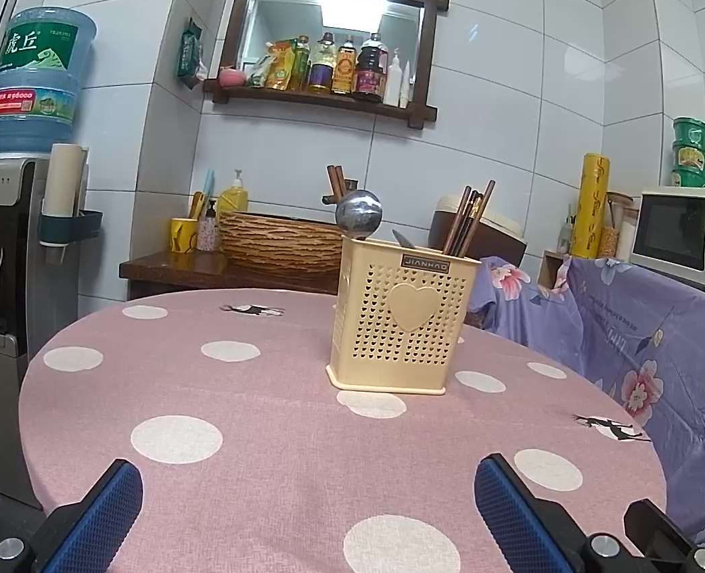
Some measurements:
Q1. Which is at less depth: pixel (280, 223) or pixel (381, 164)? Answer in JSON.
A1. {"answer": "pixel (280, 223)"}

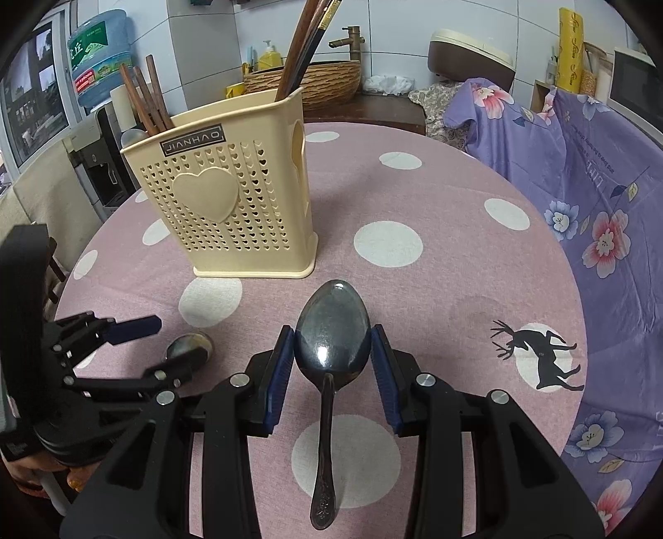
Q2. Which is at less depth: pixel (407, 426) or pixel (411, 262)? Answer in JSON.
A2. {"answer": "pixel (407, 426)"}

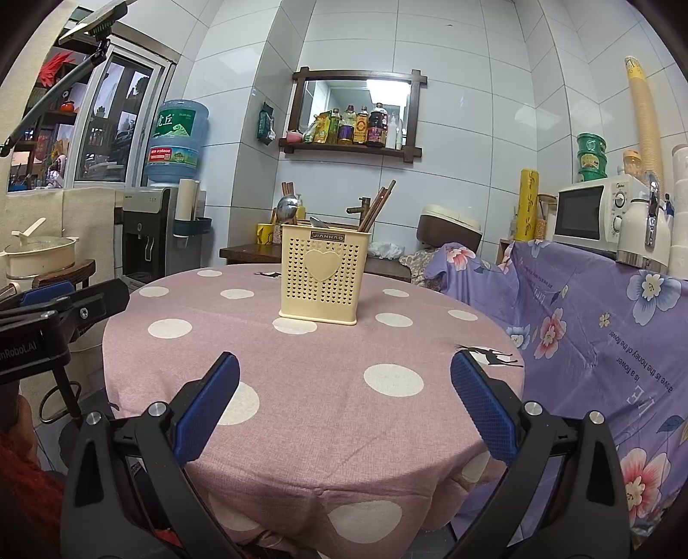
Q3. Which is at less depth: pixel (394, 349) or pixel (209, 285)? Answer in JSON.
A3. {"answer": "pixel (394, 349)"}

